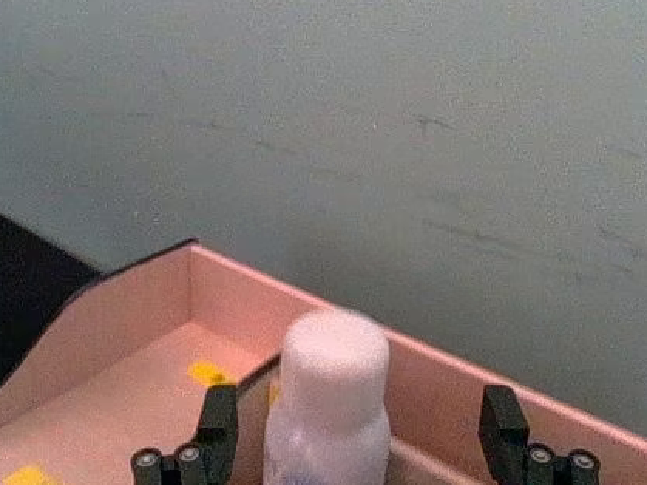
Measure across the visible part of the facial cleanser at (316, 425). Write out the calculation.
Real size ≈ 4.2 cm
Endpoints: (267, 424), (390, 428)
Size in pixels = √((390 - 267)² + (428 - 424)²) = 123 px
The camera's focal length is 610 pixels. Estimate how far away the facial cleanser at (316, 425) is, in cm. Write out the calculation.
Depth = focal length × real size / size in pixels = 610 × 4.2 / 123 = 20.8 cm
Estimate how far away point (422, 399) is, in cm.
29.6
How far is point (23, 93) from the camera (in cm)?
59.8
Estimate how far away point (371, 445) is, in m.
0.200
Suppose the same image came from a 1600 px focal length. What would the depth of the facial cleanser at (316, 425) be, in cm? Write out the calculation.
Depth = focal length × real size / size in pixels = 1600 × 4.2 / 123 = 54.6 cm
